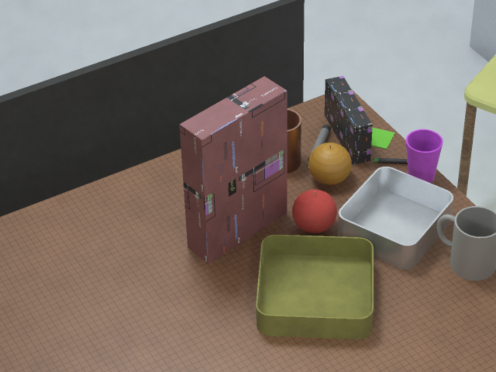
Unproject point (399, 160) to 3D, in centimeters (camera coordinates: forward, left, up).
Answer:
(263.9, -29.4, 4.9)

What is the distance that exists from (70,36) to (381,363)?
2548 mm

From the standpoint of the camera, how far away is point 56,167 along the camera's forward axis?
281.4 centimetres

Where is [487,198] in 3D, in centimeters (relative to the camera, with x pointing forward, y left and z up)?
(389.1, -68.5, -3.7)

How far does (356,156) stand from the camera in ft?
8.65

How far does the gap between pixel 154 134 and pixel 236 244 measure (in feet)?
1.67

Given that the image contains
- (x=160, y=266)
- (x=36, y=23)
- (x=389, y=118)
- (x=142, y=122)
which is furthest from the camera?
(x=36, y=23)

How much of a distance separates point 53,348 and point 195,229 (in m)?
0.33

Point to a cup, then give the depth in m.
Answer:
(423, 153), 2.531 m

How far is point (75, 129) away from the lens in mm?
2782

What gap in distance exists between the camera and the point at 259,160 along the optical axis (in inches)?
94.41

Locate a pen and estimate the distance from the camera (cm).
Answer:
(390,160), 264.0 cm

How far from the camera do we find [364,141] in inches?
102.97

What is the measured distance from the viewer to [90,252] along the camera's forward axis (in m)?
2.48

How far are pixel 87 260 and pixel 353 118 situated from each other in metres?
0.58

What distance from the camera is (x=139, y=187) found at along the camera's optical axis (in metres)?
2.61

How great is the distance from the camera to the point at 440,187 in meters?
2.50

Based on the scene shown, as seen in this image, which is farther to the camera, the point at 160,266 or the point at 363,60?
the point at 363,60

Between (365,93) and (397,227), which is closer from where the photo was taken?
(397,227)
